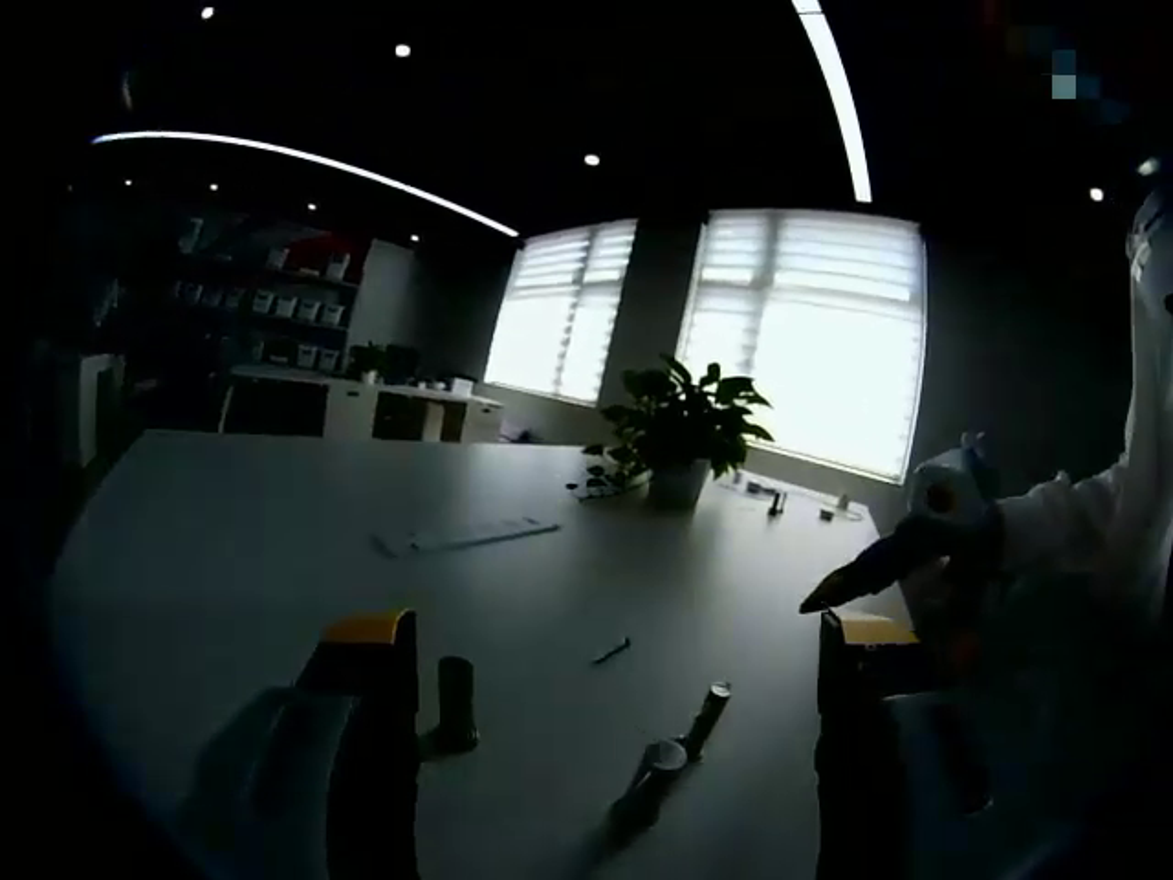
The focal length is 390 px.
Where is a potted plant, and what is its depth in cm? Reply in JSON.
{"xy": [682, 429], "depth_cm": 89.4}
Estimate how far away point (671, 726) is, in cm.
22.4
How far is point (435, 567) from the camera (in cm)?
38.0
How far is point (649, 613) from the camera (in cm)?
39.5
